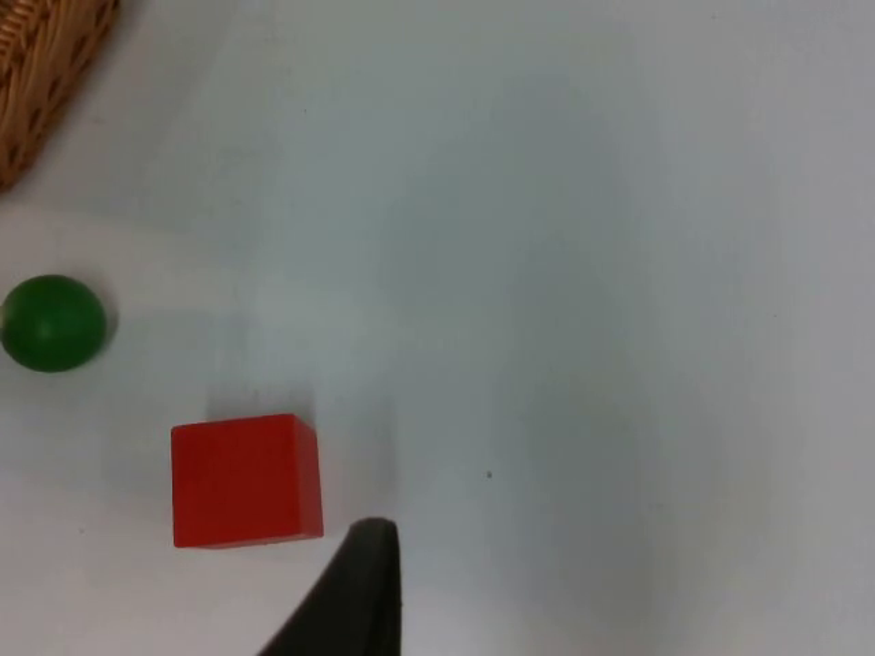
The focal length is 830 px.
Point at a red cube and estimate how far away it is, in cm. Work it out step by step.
Position in the image: (244, 472)
Opposite edges: (172, 487), (319, 475)
Span in the image = sqrt((319 - 172)^2 + (487 - 475)^2) = 147 px
Real span ≈ 6.4 cm
Depth = focal length * real span / span in the image = 830 * 6.4 / 147 = 36.1 cm
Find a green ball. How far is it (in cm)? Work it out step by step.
Position in the image: (52, 317)
Opposite edges: (54, 275), (54, 371)
Span in the image = 371 - 275 = 96 px
Real span ≈ 4.3 cm
Depth = focal length * real span / span in the image = 830 * 4.3 / 96 = 37.2 cm
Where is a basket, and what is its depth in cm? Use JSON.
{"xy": [52, 40], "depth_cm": 37.9}
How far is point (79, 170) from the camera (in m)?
0.425
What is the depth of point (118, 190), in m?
0.421
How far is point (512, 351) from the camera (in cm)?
39.0
